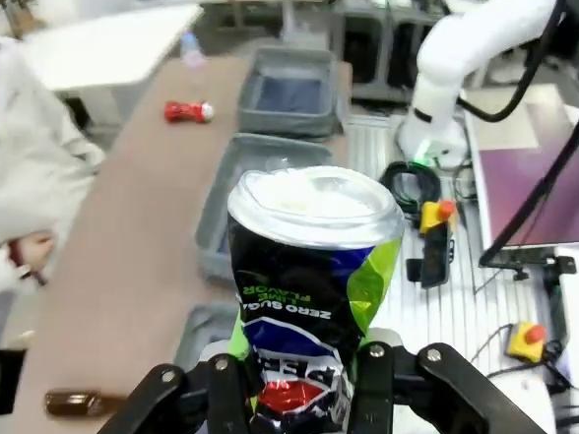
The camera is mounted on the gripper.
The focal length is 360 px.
From where this photo was taken, how far away is the crushed black can, in centimetres? 9.6 centimetres
How far away from the viewer does pixel (9,86) sit, in centimetres? 51.5 centimetres
From where this photo was taken, how far away is pixel (553,294), in centimetres? 71.5 centimetres
